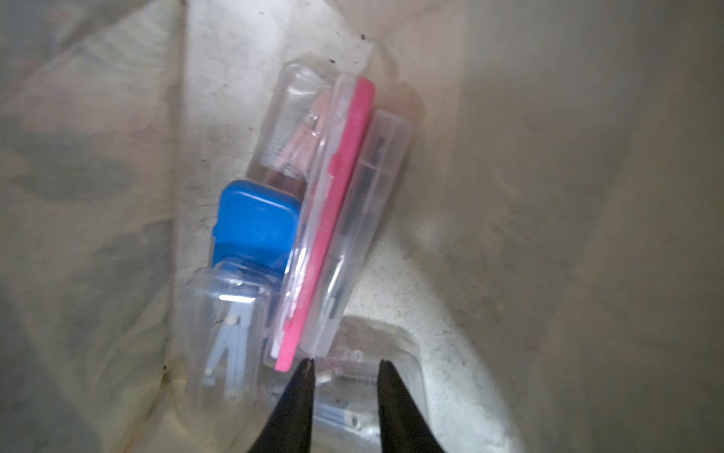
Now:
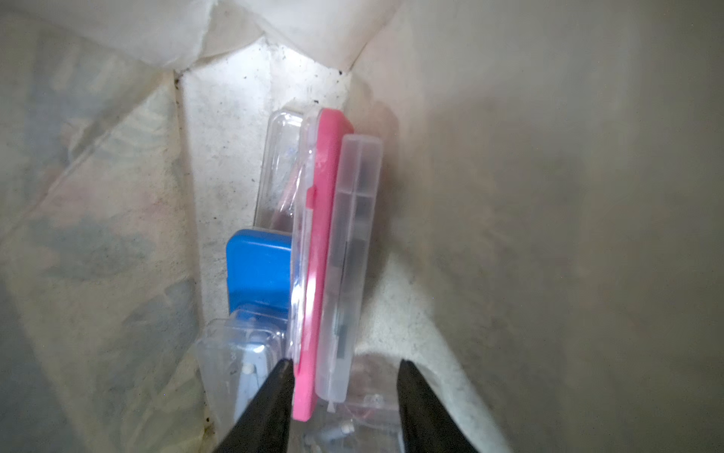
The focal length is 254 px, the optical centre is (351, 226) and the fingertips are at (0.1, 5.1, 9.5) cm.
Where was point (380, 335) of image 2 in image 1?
[362, 300]
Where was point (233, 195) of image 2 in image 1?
[226, 140]
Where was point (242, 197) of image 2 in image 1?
[236, 144]
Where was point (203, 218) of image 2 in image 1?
[190, 157]
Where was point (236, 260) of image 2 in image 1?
[229, 211]
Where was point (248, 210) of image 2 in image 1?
[240, 160]
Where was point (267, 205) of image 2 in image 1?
[264, 158]
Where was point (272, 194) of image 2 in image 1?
[270, 149]
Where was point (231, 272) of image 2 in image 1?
[222, 222]
